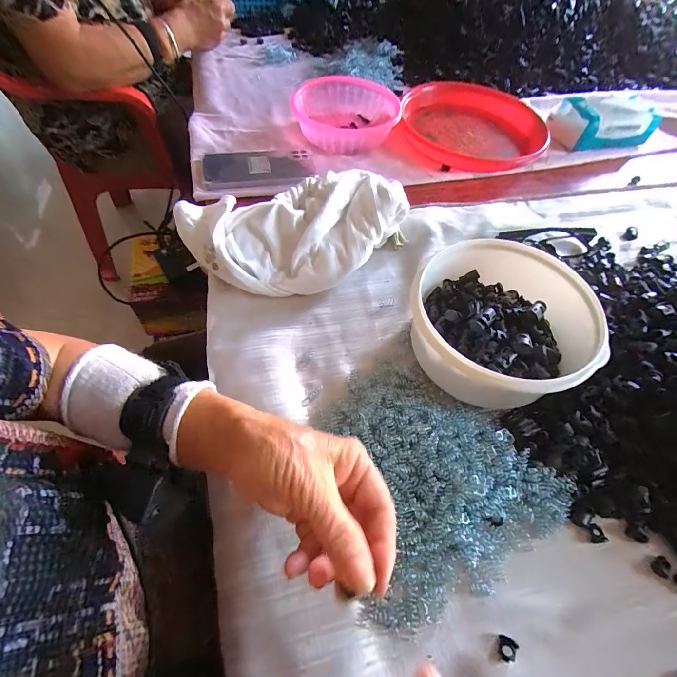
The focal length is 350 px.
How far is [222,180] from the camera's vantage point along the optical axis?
540 mm

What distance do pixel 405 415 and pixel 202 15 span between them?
0.98 metres

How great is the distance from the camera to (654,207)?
1.754 feet

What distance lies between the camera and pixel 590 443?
0.29 m

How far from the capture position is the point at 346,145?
0.56m

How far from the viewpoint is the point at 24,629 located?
0.20 m

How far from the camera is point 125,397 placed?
0.26 meters

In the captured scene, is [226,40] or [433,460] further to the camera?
[226,40]

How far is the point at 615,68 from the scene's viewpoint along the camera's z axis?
29.49 inches

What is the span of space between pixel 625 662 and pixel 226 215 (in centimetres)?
52.4

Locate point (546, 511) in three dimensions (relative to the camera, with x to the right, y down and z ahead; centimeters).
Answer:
(16.9, 14.0, 28.6)

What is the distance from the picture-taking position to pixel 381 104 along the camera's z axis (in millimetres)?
674

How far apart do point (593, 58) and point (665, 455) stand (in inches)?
34.80

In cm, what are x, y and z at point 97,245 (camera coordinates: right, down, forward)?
(-62.4, -24.0, 91.8)

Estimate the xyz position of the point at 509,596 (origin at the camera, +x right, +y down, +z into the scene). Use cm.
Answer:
(12.6, 19.1, 26.1)

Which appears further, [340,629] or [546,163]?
[546,163]

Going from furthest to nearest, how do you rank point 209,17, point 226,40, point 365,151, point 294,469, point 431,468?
point 226,40
point 209,17
point 365,151
point 431,468
point 294,469

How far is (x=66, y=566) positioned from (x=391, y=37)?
998mm

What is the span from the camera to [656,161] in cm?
62.8

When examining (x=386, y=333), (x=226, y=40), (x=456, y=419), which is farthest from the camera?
(x=226, y=40)

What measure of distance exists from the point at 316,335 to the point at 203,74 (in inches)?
30.60

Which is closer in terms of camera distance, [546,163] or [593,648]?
[593,648]

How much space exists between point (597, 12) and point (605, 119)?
0.42 meters
